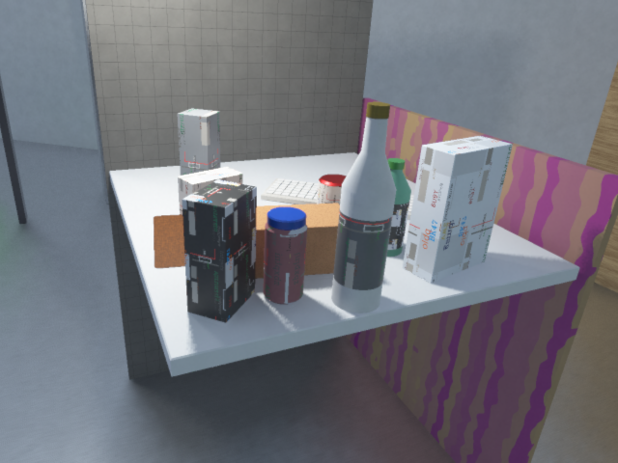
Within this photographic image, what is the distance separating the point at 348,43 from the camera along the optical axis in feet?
4.665

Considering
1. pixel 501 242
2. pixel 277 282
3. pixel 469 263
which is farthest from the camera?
pixel 501 242

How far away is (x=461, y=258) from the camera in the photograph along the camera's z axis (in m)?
0.855

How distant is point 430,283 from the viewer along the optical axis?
32.50 inches

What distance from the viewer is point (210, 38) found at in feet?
4.090

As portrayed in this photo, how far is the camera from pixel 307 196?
3.706 feet

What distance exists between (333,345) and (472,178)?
1.134 meters

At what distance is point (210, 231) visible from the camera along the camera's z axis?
0.631 metres

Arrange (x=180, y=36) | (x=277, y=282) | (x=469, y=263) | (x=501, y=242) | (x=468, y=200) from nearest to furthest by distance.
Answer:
1. (x=277, y=282)
2. (x=468, y=200)
3. (x=469, y=263)
4. (x=501, y=242)
5. (x=180, y=36)

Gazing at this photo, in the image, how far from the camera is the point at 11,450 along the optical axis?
127.4cm

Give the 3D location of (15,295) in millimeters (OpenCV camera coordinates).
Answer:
(-1199, 263, 1942)

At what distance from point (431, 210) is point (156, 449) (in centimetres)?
102.5

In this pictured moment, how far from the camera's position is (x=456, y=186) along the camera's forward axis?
0.766 meters

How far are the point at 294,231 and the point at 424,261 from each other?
0.853ft

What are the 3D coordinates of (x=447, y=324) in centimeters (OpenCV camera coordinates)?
(36.9, 24.9, 131.0)

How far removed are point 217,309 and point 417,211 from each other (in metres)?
0.366

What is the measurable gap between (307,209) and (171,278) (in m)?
0.259

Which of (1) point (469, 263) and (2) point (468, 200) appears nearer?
(2) point (468, 200)

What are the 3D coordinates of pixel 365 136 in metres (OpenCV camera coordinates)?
(0.075, -0.127, 0.651)

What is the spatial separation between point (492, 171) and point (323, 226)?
11.66 inches

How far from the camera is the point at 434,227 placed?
0.794 m

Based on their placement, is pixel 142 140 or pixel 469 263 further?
pixel 142 140
